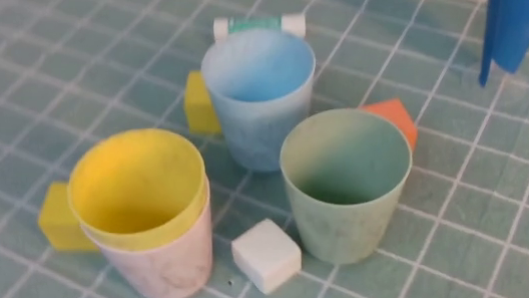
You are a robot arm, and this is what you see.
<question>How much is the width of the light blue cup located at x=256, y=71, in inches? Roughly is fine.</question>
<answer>3 in wide.</answer>
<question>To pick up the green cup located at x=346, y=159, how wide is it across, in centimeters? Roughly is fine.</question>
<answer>Close to 8 cm.</answer>
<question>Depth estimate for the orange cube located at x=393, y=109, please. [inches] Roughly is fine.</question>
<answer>The camera is 18 in from the orange cube located at x=393, y=109.</answer>
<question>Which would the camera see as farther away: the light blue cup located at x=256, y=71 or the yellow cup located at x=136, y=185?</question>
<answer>The light blue cup lies farther out.</answer>
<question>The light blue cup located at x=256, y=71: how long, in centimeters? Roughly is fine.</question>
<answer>It measures roughly 10 cm.</answer>
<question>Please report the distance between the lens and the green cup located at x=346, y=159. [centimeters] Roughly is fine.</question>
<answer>Somewhere near 42 cm.</answer>
